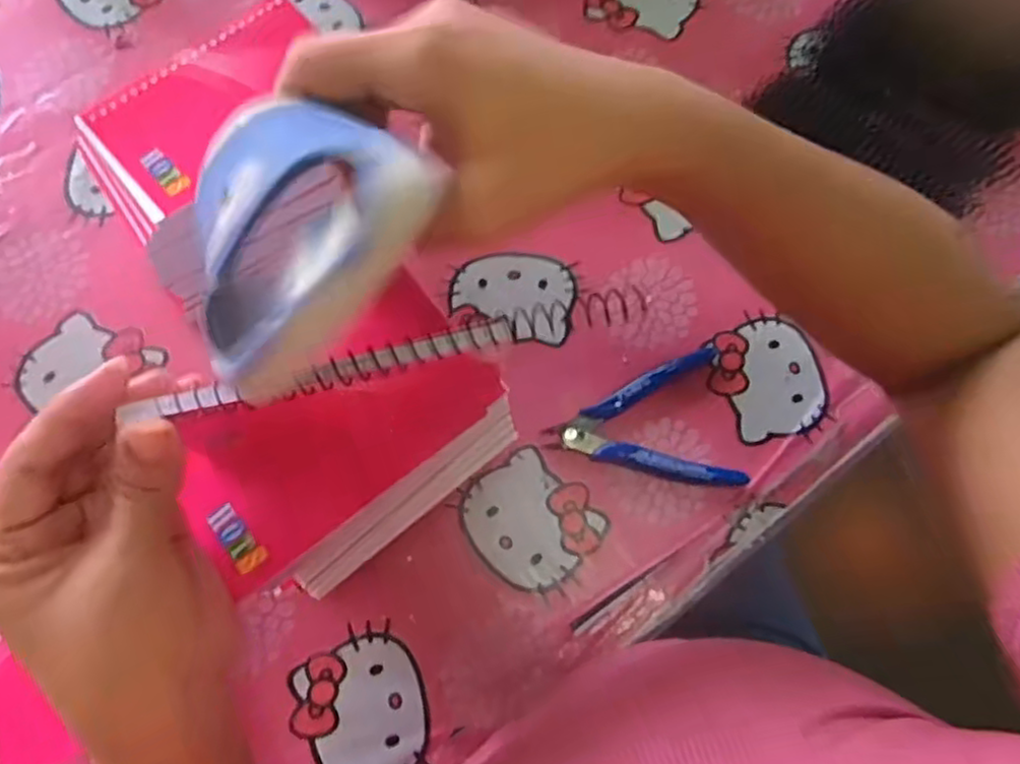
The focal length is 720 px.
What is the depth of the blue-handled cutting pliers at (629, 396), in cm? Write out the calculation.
Opposite edges: (546, 431), (749, 481)
Actual span parallel to the image plane ≈ 12.9 cm
Apparent span = √((749 - 546)² + (481 - 431)²) = 209 px
Depth = focal length × actual span / apparent span = 720 × 12.9 / 209 = 44.4 cm
